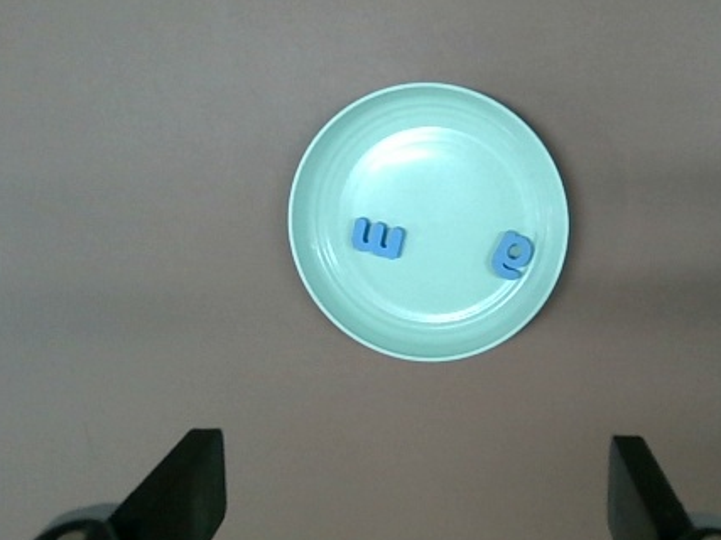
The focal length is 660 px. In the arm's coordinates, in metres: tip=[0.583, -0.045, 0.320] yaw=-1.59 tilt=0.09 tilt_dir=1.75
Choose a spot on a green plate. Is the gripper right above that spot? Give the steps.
Green plate: at (438, 162)
Spot straight below the gripper: (485, 257)
Error right in the picture ≈ -0.033 m
Error up in the picture ≈ 0.069 m
Picture right, in the arm's axes = (cos(yaw), sin(yaw)) = (cos(-1.59), sin(-1.59)) = (-0.019, -1.000)
Picture up, in the arm's axes = (-sin(yaw), cos(yaw)) = (1.000, -0.019)
Move = error right × picture right + error up × picture up = -0.033 × (-0.019, -1.000) + 0.069 × (1.000, -0.019) = (0.070, 0.032) m
Target = tip + move = (0.583, -0.045) + (0.070, 0.032) = (0.653, -0.013) m
Length of the move = √(0.070² + 0.032²) = 0.077 m
Lined up (within 0.02 m)? 0.077 ≥ 0.02, so no
